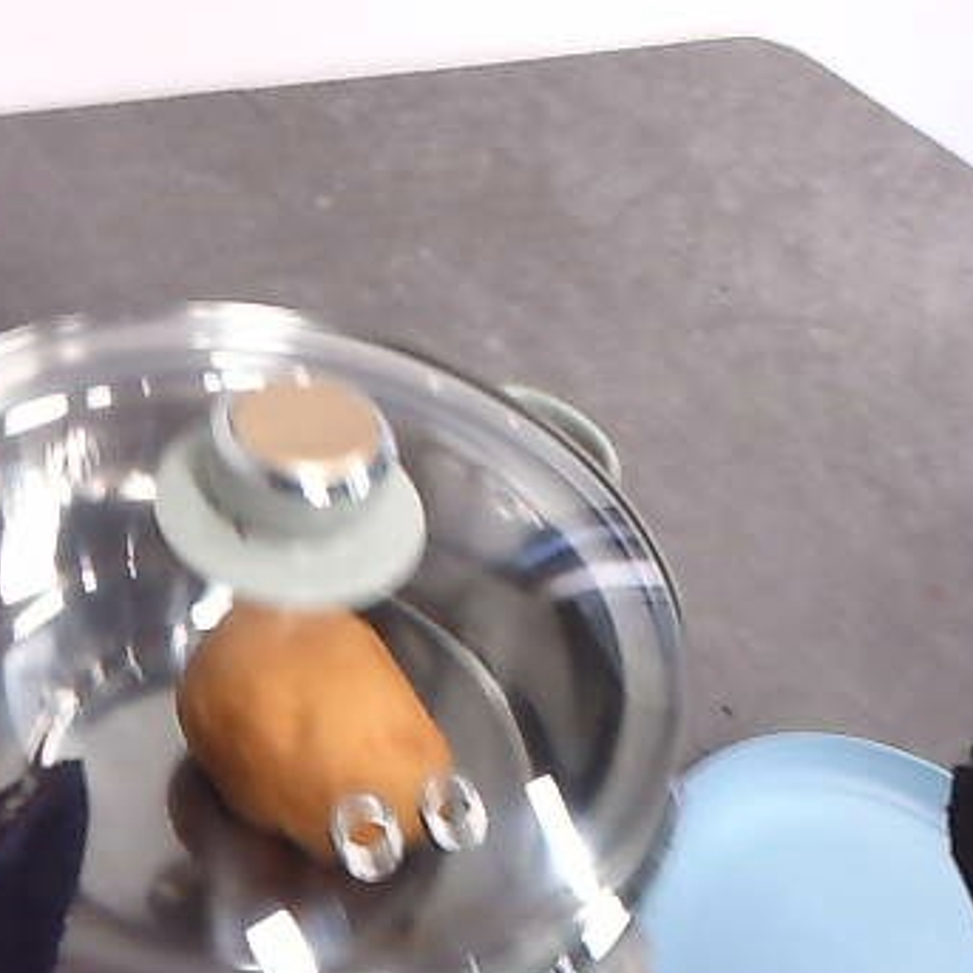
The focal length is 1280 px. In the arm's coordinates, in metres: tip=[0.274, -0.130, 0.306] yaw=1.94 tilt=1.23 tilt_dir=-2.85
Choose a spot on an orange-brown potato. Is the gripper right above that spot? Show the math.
Orange-brown potato: at (299, 719)
Where the gripper would land: below the picture
Offset right in the picture ≈ -0.026 m
Offset up in the picture ≈ 0.166 m
Picture right, in the arm's axes = (cos(yaw), sin(yaw)) = (cos(1.94), sin(1.94)) = (-0.361, 0.933)
Picture up, in the arm's axes = (-sin(yaw), cos(yaw)) = (-0.933, -0.361)
Move = offset right × picture right + offset up × picture up = -0.026 × (-0.361, 0.933) + 0.166 × (-0.933, -0.361) = (-0.145, -0.084) m
Target = tip + move = (0.274, -0.130) + (-0.145, -0.084) = (0.129, -0.214) m
Distance to move = √((-0.145)² + (-0.084)²) = 0.168 m
Lined up (within 0.02 m)? 0.168 ≥ 0.02, so no
